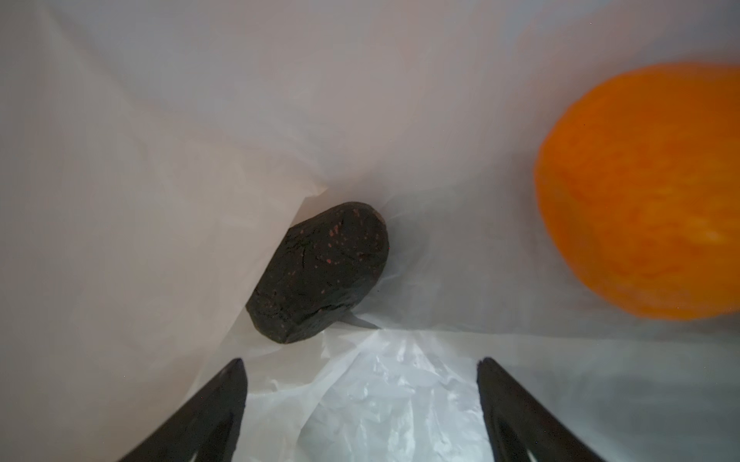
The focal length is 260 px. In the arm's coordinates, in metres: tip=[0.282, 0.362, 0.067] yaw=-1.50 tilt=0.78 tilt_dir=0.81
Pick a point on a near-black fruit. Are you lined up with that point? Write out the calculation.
Near-black fruit: pixel (320, 275)
Going straight down, the gripper lands at: (418, 336)
Error right in the image ≈ -0.028 m
Error up in the image ≈ 0.032 m
Image right, in the arm's axes = (cos(yaw), sin(yaw)) = (cos(-1.50), sin(-1.50)) = (0.071, -0.997)
Image up, in the arm's axes = (-sin(yaw), cos(yaw)) = (0.997, 0.071)
Move = error right * image right + error up * image up = -0.028 * (0.071, -0.997) + 0.032 * (0.997, 0.071) = (0.030, 0.030) m
Goal = tip + move = (0.282, 0.362) + (0.030, 0.030) = (0.312, 0.392) m
Length of the move = sqrt(0.030^2 + 0.030^2) = 0.042 m
Lined up (within 0.02 m)? 0.042 >= 0.02, so no
